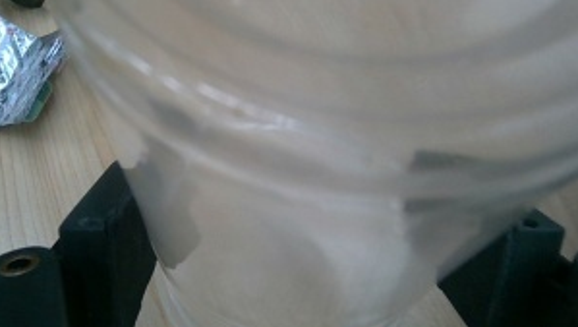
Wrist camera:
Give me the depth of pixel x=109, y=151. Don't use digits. seven inches
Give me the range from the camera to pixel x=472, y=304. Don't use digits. three inches
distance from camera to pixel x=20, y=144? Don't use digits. seven inches
